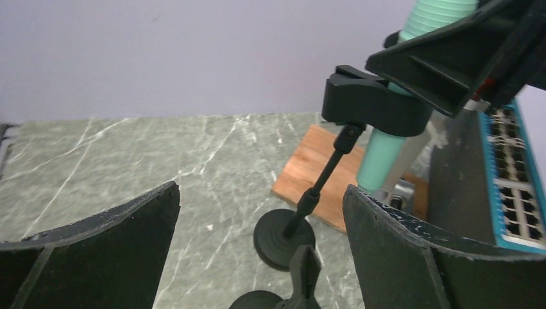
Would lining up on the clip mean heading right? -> yes
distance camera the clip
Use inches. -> 9.9 in
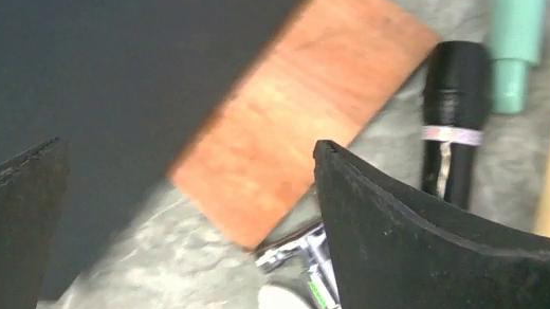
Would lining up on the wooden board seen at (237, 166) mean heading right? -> yes
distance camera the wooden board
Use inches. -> 14.1 in
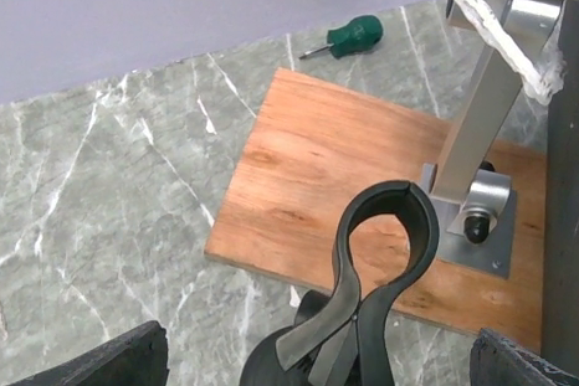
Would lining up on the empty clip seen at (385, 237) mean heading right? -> yes
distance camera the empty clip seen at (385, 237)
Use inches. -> 19.5 in
